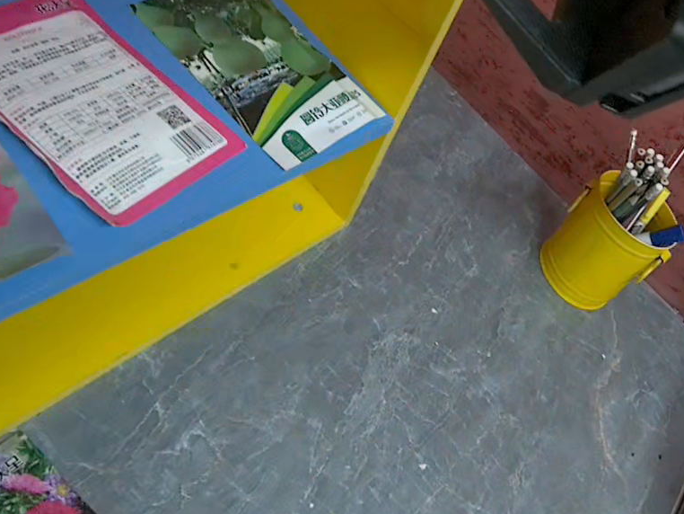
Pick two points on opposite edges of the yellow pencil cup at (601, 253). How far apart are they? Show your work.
True size ~ 9.2 cm
Edge pixels: (571, 208), (624, 286)
Size in the image = sqrt((624 - 571)**2 + (286 - 208)**2) = 94 px
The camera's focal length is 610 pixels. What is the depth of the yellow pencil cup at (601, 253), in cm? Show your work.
Distance from the camera = focal length * true size / size in the image = 610 * 9.2 / 94 = 59.7 cm
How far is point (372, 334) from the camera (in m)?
0.539
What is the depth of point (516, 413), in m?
0.550
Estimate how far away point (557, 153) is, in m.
0.824
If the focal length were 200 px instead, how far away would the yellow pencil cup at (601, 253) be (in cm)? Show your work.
Distance from the camera = focal length * true size / size in the image = 200 * 9.2 / 94 = 19.6 cm
